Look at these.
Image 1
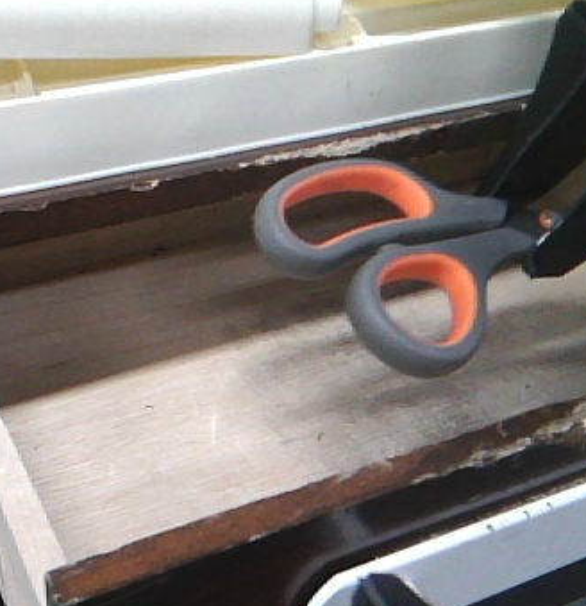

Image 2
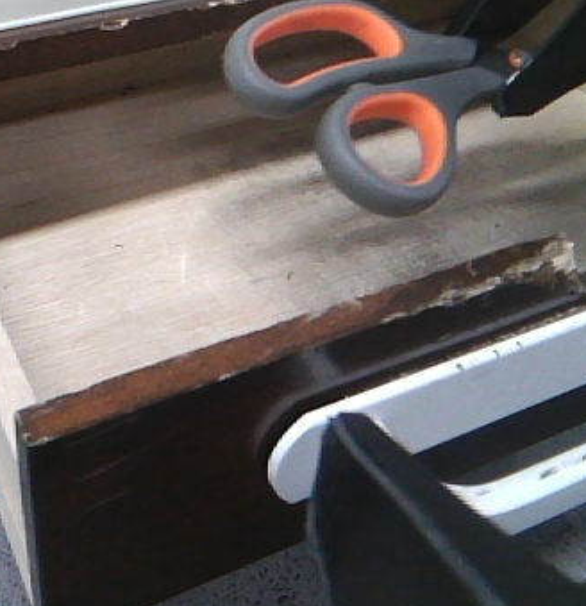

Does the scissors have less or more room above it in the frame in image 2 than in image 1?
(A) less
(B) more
(A) less
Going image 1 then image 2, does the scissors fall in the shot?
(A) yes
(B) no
(B) no
